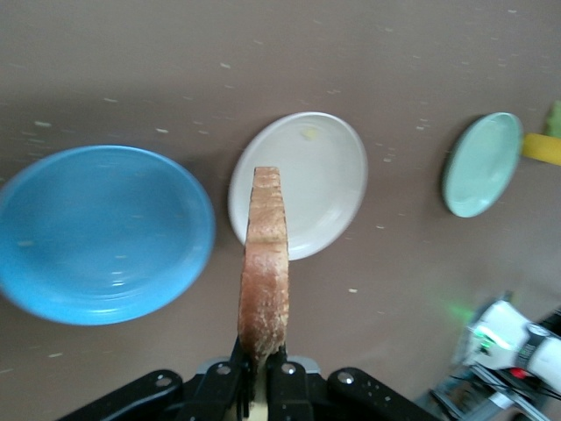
> What is the distance between the camera and the spot at pixel (283,142)?
About 40.8 centimetres.
> What is the distance between the camera and the blue plate @ (106,232)?
About 34.9 centimetres.
> What is the distance between the camera and the spot at pixel (480,153)?
About 62.2 centimetres.
> What is the distance between the camera and the bread slice @ (266,264)?
About 12.4 centimetres.
> What is the distance between the camera and the beige plate @ (329,167)?
About 45.4 centimetres.
